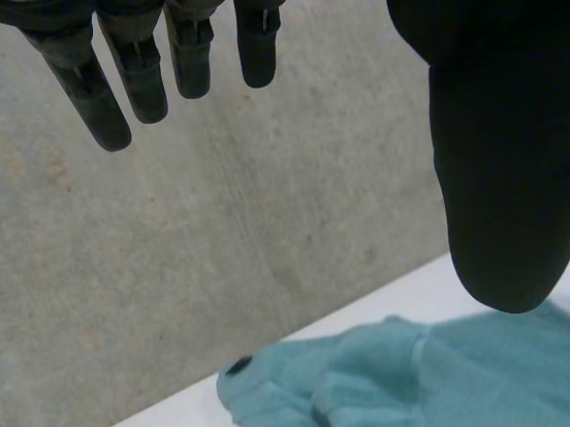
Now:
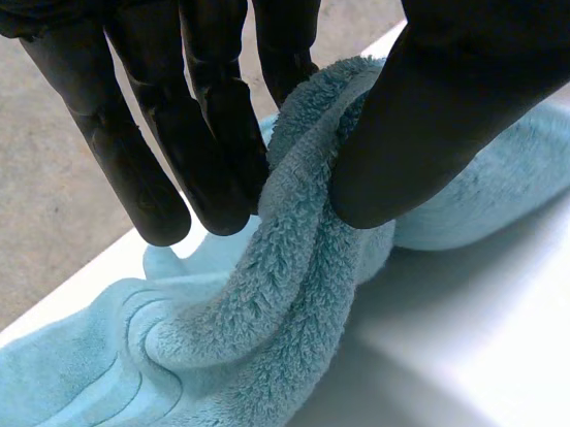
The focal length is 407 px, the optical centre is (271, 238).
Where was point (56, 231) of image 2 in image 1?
[154, 357]
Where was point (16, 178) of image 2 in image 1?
[137, 302]
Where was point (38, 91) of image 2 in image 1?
[183, 230]
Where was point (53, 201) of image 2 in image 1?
[161, 329]
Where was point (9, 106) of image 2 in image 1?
[155, 239]
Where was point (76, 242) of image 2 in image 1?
[169, 372]
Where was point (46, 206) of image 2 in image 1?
[154, 332]
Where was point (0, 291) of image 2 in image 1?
[85, 405]
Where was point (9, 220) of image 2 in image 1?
[119, 338]
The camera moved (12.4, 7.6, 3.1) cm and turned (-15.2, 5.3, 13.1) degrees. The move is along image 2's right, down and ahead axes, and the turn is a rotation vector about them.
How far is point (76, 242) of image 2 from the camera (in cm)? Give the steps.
Same point in image 1: (169, 372)
Lens distortion: small
With the camera's turn undone = (169, 372) rotated by (15.2, -5.3, -13.1) degrees = (155, 285)
Parallax in x = 155 - 76 = 79 px
Pixels from centre = 155 - 271 = -116 px
Depth = (focal length * move right - pixels from centre * move ahead) / parallax = (407 * 12.4 - (-116) * 3.1) / 79 = (5046.8 - (-359.6)) / 79 = 5406.4 / 79 = 68.4 cm
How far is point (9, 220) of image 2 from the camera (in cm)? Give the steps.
Same point in image 1: (119, 338)
Lens distortion: small
With the camera's turn undone = (119, 338) rotated by (15.2, -5.3, -13.1) degrees = (97, 266)
Parallax in x = 97 - 9 = 88 px
Pixels from centre = 97 - 271 = -174 px
Depth = (focal length * move right - pixels from centre * move ahead) / parallax = (407 * 12.4 - (-174) * 3.1) / 88 = (5046.8 - (-539.4)) / 88 = 5586.2 / 88 = 63.5 cm
